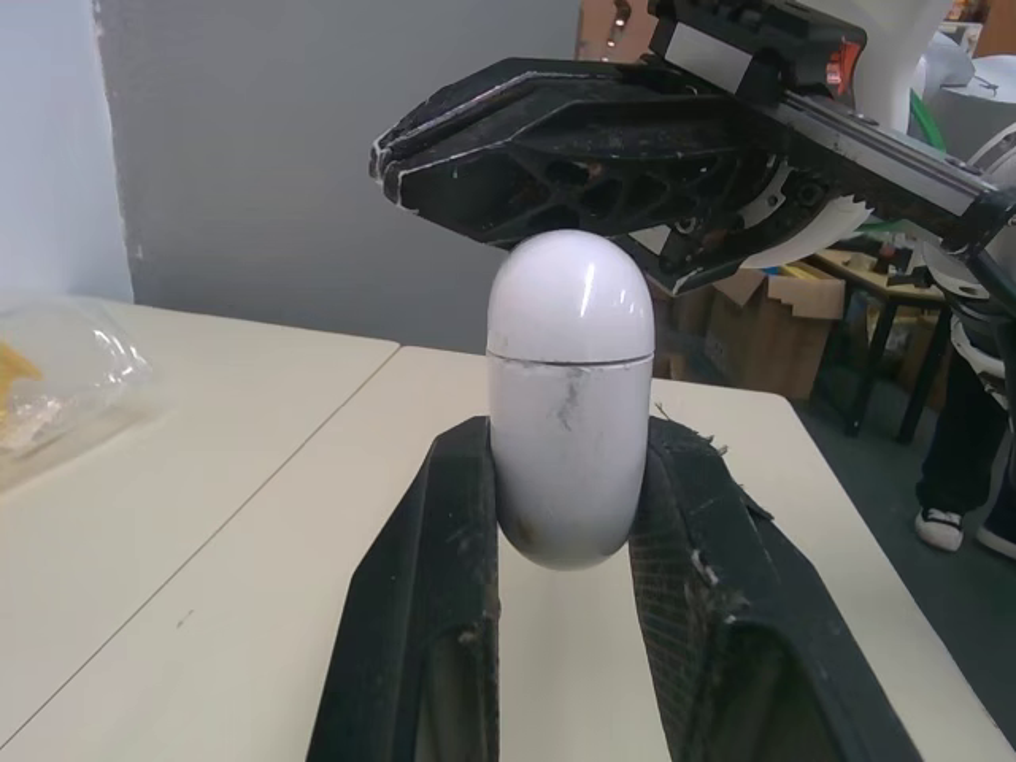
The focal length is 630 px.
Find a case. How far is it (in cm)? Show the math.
Location: (570, 399)
Edge pixels: (569, 230), (569, 569)
Apparent size = 569 - 230 = 339 px
Actual size ≈ 4.3 cm
Depth = focal length × actual size / apparent size = 630 × 4.3 / 339 = 8.0 cm
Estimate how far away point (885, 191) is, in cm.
11.1
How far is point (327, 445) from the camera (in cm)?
44.5
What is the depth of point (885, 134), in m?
0.110
